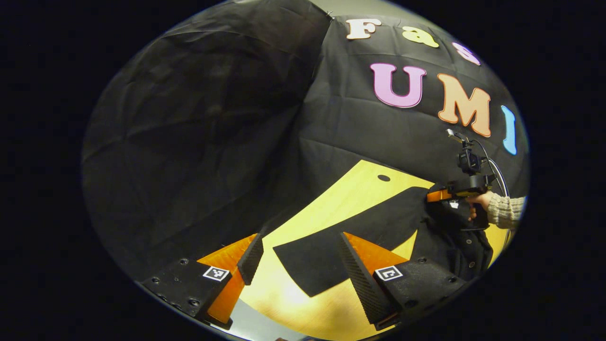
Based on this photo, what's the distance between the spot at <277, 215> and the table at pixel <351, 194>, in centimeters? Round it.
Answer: about 54 centimeters
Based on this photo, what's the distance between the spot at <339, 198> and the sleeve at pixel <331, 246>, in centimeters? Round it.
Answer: about 16 centimeters
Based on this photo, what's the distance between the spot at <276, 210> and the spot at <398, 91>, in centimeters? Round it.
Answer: about 99 centimeters
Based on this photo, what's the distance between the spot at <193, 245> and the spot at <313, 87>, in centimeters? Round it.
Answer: about 109 centimeters
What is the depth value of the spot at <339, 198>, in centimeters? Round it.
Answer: about 37 centimeters
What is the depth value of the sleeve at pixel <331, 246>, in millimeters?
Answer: about 234 millimeters
